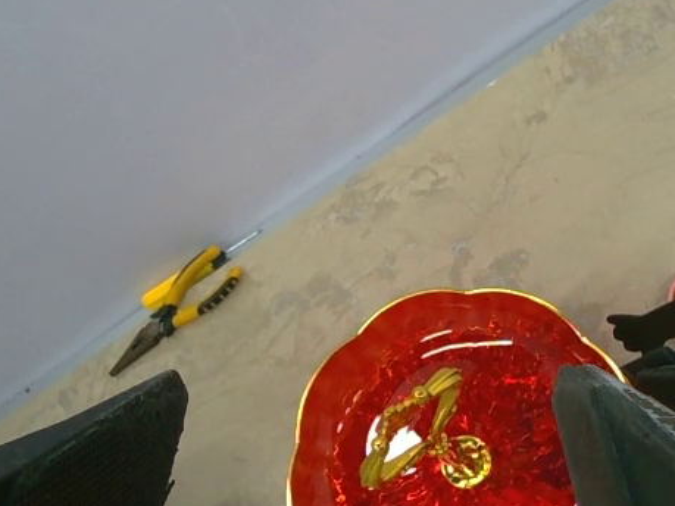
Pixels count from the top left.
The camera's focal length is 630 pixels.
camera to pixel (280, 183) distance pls I'd estimate 678 millimeters.
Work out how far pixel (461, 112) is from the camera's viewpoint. Somewhere near 657 millimeters.
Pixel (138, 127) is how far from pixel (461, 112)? About 314 millimeters, straight-line.
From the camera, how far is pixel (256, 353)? Roughly 611 millimeters from the viewpoint.
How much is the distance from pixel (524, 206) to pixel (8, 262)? About 471 millimeters apart.
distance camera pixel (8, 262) Approximately 597 millimeters.
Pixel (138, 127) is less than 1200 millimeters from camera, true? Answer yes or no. Yes.
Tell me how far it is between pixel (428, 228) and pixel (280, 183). Around 170 millimeters, point to point.
